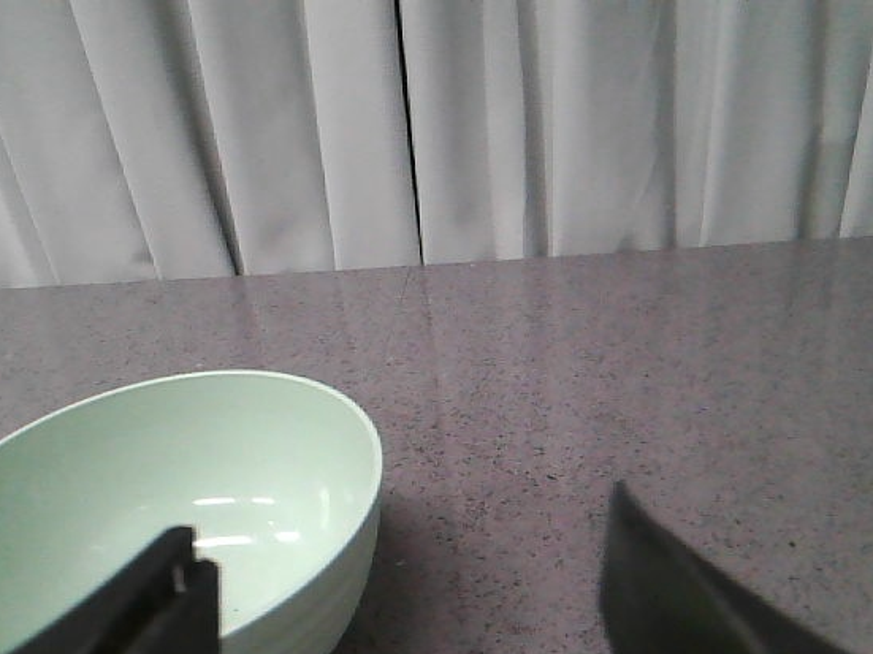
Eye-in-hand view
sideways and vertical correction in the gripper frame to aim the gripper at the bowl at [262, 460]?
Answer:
Left by 72 mm and down by 122 mm
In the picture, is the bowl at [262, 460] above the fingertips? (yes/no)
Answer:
Yes
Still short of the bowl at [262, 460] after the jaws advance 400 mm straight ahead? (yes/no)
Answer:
No
